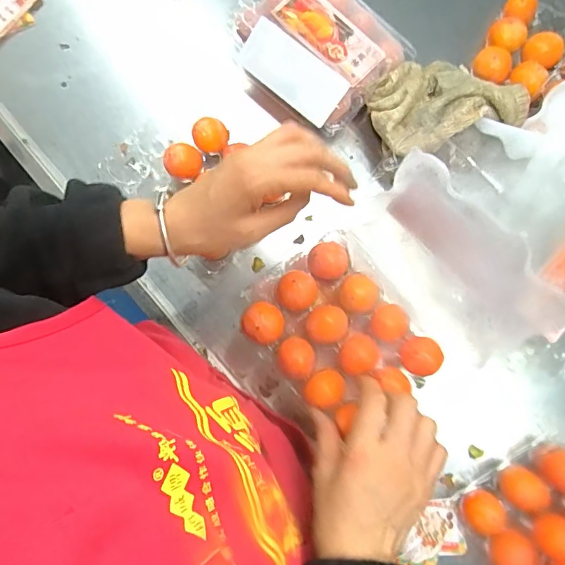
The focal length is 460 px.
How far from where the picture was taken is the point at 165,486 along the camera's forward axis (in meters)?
0.206

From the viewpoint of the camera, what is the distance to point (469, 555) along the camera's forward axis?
46.5 cm

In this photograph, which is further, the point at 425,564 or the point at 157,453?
the point at 425,564

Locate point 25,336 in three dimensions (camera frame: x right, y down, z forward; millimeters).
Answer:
(-126, 26, 225)

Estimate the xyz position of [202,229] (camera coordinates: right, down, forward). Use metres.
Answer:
(-0.061, -0.040, 0.346)

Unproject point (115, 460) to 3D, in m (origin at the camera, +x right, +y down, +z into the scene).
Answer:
(-0.068, 0.072, 0.186)

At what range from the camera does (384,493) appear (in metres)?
0.349

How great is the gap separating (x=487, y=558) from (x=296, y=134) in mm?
450

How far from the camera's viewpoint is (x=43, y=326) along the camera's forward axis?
0.239m

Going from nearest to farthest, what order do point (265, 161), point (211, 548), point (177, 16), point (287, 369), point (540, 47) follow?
point (211, 548) → point (265, 161) → point (287, 369) → point (540, 47) → point (177, 16)

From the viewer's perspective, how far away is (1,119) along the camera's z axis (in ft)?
1.889

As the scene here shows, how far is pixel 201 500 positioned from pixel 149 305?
33.6cm

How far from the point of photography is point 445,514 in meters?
0.477

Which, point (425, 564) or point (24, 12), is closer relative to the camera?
point (425, 564)

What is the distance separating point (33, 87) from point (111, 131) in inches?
4.68

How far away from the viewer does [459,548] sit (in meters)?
0.461

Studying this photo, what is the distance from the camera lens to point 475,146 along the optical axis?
0.529m

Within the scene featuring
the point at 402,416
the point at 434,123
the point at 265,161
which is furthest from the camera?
the point at 434,123

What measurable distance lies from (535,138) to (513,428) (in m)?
0.331

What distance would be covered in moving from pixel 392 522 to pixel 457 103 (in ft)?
1.327

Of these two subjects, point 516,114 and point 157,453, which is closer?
point 157,453

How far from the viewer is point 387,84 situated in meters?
0.522

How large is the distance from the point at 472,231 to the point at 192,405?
0.913 feet
